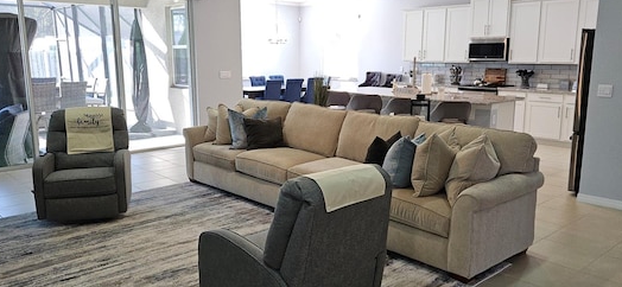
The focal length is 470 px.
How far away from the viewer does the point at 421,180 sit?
3088mm

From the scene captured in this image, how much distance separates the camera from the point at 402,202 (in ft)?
10.2

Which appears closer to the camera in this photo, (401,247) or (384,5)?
(401,247)

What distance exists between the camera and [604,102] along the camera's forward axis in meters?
4.37

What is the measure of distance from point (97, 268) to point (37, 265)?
17.1 inches

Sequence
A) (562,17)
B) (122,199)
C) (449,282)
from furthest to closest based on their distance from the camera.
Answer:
(562,17), (122,199), (449,282)

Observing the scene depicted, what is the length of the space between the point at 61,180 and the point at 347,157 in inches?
93.5

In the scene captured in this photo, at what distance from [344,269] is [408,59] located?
8.05 meters

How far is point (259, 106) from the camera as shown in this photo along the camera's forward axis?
5.21 meters

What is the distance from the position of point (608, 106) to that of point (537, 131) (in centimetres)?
336

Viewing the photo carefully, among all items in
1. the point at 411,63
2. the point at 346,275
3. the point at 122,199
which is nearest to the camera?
the point at 346,275

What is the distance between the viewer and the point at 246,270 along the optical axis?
213 centimetres

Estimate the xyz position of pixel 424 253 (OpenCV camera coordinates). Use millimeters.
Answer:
(743, 719, 3071)

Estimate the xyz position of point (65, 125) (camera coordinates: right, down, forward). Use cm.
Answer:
(-226, -17, 442)

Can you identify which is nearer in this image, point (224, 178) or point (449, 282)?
point (449, 282)

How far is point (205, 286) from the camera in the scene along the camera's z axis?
94.7 inches

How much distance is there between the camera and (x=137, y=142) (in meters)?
7.27

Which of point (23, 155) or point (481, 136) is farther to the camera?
point (23, 155)

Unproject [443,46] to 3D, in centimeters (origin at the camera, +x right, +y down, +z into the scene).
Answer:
(253, -185, 892)

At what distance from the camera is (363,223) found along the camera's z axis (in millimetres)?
2156

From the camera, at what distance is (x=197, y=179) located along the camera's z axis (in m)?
5.21

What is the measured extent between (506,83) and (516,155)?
572 cm

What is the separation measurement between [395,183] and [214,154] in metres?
2.23
